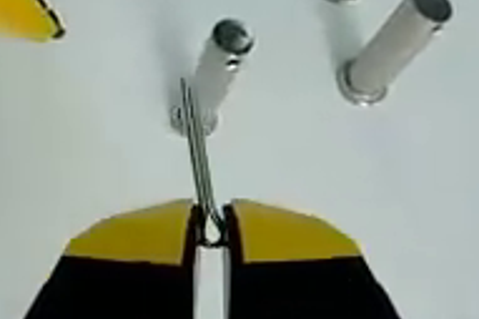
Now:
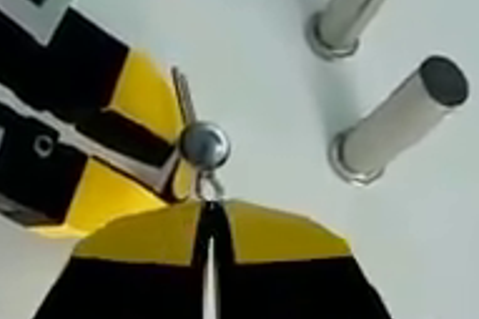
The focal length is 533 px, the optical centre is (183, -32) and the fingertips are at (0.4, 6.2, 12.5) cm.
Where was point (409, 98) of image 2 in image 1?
[403, 17]
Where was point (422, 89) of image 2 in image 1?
[413, 7]
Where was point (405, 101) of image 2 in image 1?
[400, 20]
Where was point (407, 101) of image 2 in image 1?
[402, 20]
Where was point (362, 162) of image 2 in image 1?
[366, 82]
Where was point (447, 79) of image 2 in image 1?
[433, 0]
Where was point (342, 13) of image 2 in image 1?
out of view
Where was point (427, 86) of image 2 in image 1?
[417, 4]
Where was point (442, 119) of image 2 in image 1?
[432, 36]
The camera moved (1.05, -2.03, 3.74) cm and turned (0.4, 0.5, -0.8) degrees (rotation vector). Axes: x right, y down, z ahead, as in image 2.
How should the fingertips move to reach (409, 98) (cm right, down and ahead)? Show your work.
In image 1: (403, 17)
Lens distortion: too large to triangulate
Estimated depth ≈ 15.7 cm
Right of the camera ≈ 7.3 cm
Down from the camera ≈ 4.2 cm
Offset = (right, down, depth) - fingertips = (7.3, 4.2, 15.7) - (0.4, 6.2, 12.5) = (6.9, -2.0, 3.2) cm
Would closing now pinch that exact spot? no
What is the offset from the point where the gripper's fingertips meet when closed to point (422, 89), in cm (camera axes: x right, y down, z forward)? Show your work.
In image 1: (413, 7)
Lens distortion: too large to triangulate
Estimated depth ≈ 15.2 cm
Right of the camera ≈ 7.5 cm
Down from the camera ≈ 3.8 cm
Offset = (right, down, depth) - fingertips = (7.5, 3.8, 15.2) - (0.4, 6.2, 12.5) = (7.1, -2.4, 2.7) cm
Would closing now pinch that exact spot? no
